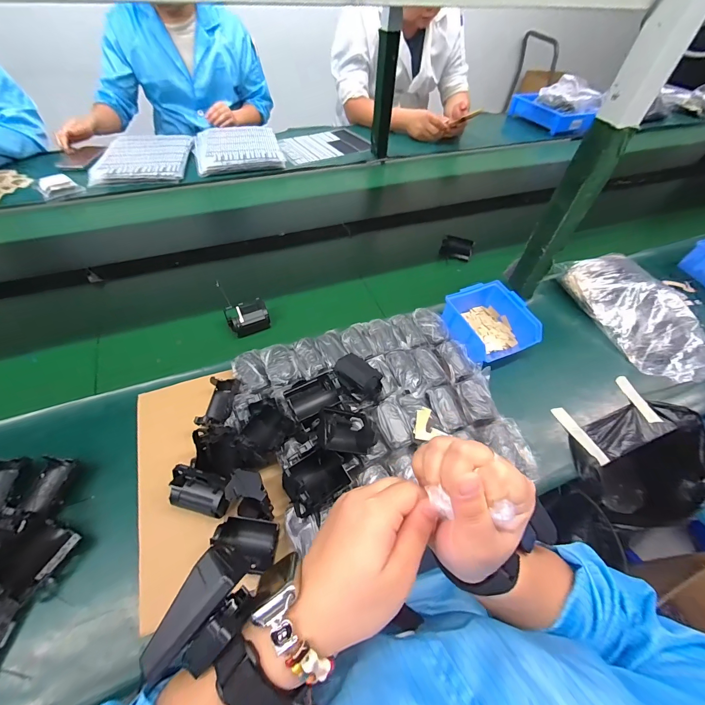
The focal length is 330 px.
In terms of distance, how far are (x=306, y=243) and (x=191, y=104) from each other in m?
0.942

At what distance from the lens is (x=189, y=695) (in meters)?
0.196

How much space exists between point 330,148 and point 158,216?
0.600m

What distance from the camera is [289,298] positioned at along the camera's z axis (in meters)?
0.660

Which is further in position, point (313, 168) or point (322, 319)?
point (313, 168)

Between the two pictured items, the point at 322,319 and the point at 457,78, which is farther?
the point at 457,78

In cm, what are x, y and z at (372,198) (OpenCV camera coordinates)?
(7.4, -58.1, 124.7)

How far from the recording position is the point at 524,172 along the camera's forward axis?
1193 mm

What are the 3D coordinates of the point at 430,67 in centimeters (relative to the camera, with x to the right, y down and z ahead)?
(30.7, -111.9, 129.5)

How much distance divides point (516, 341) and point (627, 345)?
222 mm

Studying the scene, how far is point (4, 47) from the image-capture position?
1.166 meters

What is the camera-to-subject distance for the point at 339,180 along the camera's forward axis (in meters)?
1.129

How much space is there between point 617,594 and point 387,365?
0.342m

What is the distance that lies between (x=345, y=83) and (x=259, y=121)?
0.373 meters

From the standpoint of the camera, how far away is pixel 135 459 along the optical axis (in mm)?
444

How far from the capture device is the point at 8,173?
0.904 metres

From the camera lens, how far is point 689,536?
1.084m

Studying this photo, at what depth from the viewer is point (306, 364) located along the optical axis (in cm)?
50.1

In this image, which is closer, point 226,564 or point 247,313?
point 226,564

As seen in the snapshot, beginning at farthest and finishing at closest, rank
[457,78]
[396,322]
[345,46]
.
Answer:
[457,78]
[345,46]
[396,322]

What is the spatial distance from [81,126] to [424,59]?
1238 millimetres

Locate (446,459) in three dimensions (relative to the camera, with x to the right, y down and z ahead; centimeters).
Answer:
(6.4, 7.3, 22.5)

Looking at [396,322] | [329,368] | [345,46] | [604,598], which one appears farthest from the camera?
[345,46]
